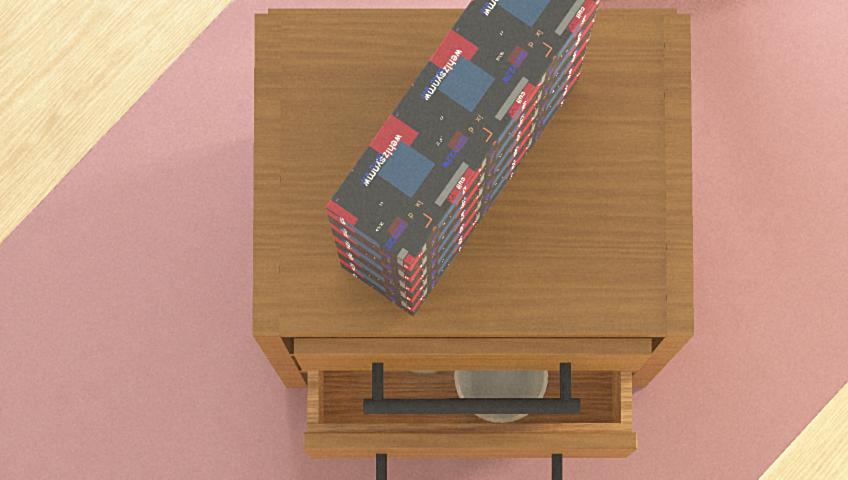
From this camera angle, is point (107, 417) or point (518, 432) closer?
point (518, 432)

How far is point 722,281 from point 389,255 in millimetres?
801

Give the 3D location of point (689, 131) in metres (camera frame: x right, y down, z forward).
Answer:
(0.178, -0.073, 2.057)

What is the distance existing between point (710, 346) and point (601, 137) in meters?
0.497

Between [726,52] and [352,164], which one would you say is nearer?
[352,164]

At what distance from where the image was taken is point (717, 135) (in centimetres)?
253.6

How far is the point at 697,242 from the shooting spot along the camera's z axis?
252.5 cm

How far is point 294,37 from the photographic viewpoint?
2.066 meters

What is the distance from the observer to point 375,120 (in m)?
2.059

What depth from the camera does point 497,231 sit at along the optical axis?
205.0cm

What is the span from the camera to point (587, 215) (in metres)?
2.051

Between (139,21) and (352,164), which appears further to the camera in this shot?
(139,21)

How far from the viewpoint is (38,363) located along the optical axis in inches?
98.98

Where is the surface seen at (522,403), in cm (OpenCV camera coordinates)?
(6.8, 11.3, 211.5)

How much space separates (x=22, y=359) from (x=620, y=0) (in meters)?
0.576

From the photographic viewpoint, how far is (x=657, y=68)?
2063mm

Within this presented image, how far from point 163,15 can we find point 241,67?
80.6 centimetres
